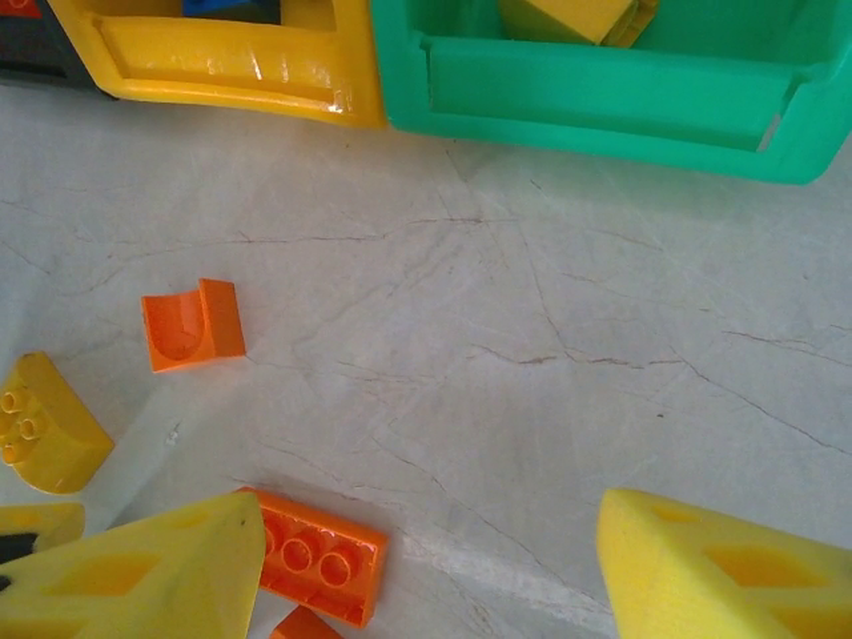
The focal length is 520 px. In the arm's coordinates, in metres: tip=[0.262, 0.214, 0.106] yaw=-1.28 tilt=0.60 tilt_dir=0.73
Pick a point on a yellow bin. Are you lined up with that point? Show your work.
Yellow bin: pixel (309, 65)
Spot straight below the gripper: (503, 440)
Gap right in the picture ≈ -0.050 m
Gap up in the picture ≈ 0.119 m
Picture right, in the arm's axes = (cos(yaw), sin(yaw)) = (cos(-1.28), sin(-1.28)) = (0.287, -0.958)
Picture up, in the arm's axes = (-sin(yaw), cos(yaw)) = (0.958, 0.287)
Move = gap right * picture right + gap up * picture up = -0.050 * (0.287, -0.958) + 0.119 * (0.958, 0.287) = (0.100, 0.082) m
Goal = tip + move = (0.262, 0.214) + (0.100, 0.082) = (0.362, 0.296) m
Distance to move = sqrt(0.100^2 + 0.082^2) = 0.129 m
Lined up (within 0.02 m)? 0.129 >= 0.02, so no
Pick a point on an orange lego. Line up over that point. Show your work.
Orange lego: pixel (193, 326)
Spot straight below the gripper: (503, 440)
Gap right in the picture ≈ -0.120 m
Gap up in the picture ≈ 0.043 m
Picture right, in the arm's axes = (cos(yaw), sin(yaw)) = (cos(-1.28), sin(-1.28)) = (0.287, -0.958)
Picture up, in the arm's axes = (-sin(yaw), cos(yaw)) = (0.958, 0.287)
Move = gap right * picture right + gap up * picture up = -0.120 * (0.287, -0.958) + 0.043 * (0.958, 0.287) = (0.007, 0.127) m
Goal = tip + move = (0.262, 0.214) + (0.007, 0.127) = (0.269, 0.341) m
Distance to move = sqrt(0.007^2 + 0.127^2) = 0.127 m
Lined up already (within 0.02 m)? 0.127 >= 0.02, so no
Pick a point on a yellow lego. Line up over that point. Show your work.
Yellow lego: pixel (55, 445)
Spot straight below the gripper: (503, 440)
Gap right in the picture ≈ -0.192 m
Gap up in the picture ≈ -0.005 m
Picture right, in the arm's axes = (cos(yaw), sin(yaw)) = (cos(-1.28), sin(-1.28)) = (0.287, -0.958)
Picture up, in the arm's axes = (-sin(yaw), cos(yaw)) = (0.958, 0.287)
Move = gap right * picture right + gap up * picture up = -0.192 * (0.287, -0.958) + (-0.005) * (0.958, 0.287) = (-0.060, 0.183) m
Goal = tip + move = (0.262, 0.214) + (-0.060, 0.183) = (0.202, 0.397) m
Distance to move = sqrt((-0.060)^2 + 0.183^2) = 0.193 m
Lined up already (within 0.02 m)? 0.193 >= 0.02, so no
